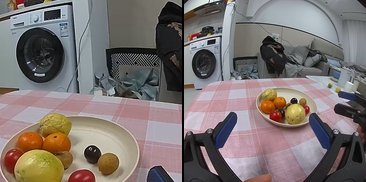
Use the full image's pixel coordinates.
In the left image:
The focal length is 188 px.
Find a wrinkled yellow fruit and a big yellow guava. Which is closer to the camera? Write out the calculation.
Wrinkled yellow fruit: at (55, 124), depth ≈ 29.1 cm
Big yellow guava: at (39, 171), depth ≈ 18.7 cm
Compare the depths: 18.7 < 29.1
Closer to the camera: big yellow guava
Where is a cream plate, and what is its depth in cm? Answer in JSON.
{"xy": [110, 131], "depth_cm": 30.1}
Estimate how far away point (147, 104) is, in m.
0.41
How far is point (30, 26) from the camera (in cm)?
143.2
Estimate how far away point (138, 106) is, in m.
0.41
